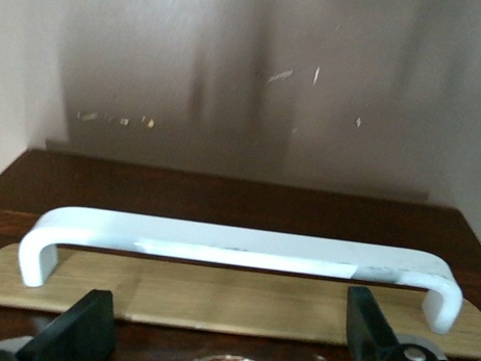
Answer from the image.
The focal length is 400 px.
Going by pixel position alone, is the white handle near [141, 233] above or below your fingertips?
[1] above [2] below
1
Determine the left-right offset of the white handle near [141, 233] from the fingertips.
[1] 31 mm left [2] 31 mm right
1
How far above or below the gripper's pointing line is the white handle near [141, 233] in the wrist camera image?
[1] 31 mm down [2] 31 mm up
2
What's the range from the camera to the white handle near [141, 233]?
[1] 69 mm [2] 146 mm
2
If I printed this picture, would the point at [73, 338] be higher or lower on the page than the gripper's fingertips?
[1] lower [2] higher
1
